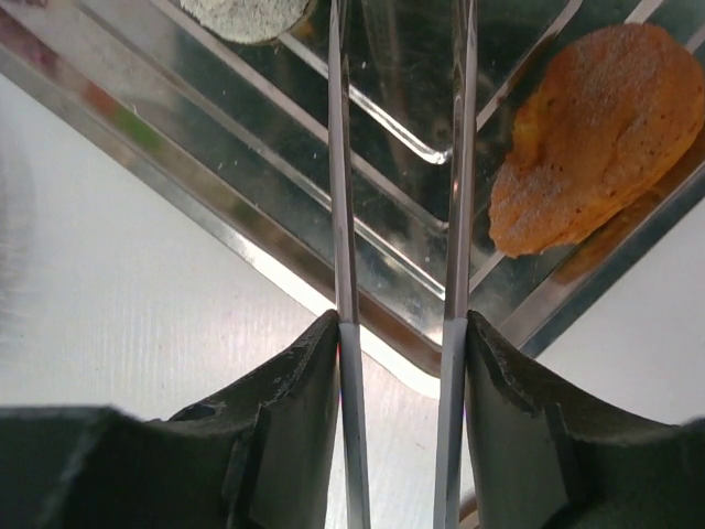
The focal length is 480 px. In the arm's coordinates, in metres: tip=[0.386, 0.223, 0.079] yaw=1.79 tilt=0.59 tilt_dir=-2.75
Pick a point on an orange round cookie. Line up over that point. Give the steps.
Orange round cookie: at (608, 123)
Going straight down, the gripper lands at: (422, 254)
Error right in the image ~ 0.067 m
Error up in the image ~ 0.058 m
Image right, in the arm's axes = (cos(yaw), sin(yaw)) = (cos(1.79), sin(1.79)) = (-0.217, 0.976)
Image up, in the arm's axes = (-sin(yaw), cos(yaw)) = (-0.976, -0.217)
Move = error right * image right + error up * image up = 0.067 * (-0.217, 0.976) + 0.058 * (-0.976, -0.217) = (-0.071, 0.053) m
New position = tip + move = (0.386, 0.223) + (-0.071, 0.053) = (0.315, 0.276) m
Length of the move = sqrt((-0.071)**2 + 0.053**2) = 0.089 m
Already lined up (within 0.02 m)? 0.089 >= 0.02, so no
